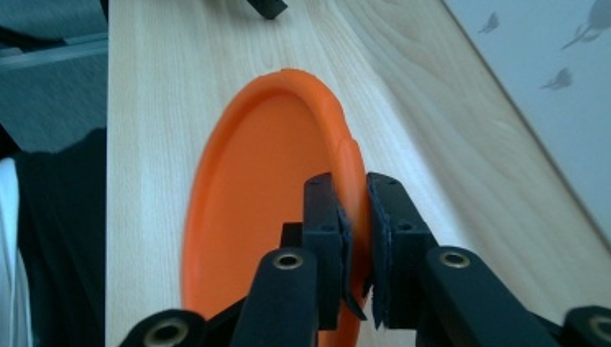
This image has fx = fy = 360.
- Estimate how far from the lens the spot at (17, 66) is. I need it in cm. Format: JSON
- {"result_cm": 115.5}
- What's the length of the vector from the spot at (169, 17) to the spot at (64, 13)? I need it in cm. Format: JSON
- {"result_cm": 122.8}
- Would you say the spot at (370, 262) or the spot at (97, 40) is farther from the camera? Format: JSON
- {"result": "spot at (97, 40)"}
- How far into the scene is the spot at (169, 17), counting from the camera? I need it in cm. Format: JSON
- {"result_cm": 32.1}
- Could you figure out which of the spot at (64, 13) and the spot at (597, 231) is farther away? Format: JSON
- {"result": "spot at (64, 13)"}
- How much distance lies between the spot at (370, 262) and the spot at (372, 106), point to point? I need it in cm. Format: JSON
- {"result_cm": 19.1}
